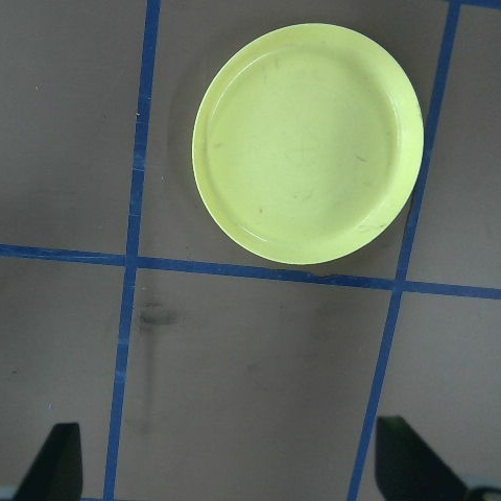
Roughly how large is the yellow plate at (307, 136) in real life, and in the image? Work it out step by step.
Physical span ~ 18.6 cm
Edges: (307, 24), (307, 263)
Apparent span = 263 - 24 = 239 px
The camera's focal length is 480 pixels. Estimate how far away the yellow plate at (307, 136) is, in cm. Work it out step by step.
Depth = focal length * physical span / apparent span = 480 * 18.6 / 239 = 37.4 cm
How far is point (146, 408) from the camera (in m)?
0.44
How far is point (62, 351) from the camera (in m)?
0.42
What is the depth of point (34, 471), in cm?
11.7
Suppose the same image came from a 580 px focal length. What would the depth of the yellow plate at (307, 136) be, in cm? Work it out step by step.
Depth = focal length * physical span / apparent span = 580 * 18.6 / 239 = 45.1 cm
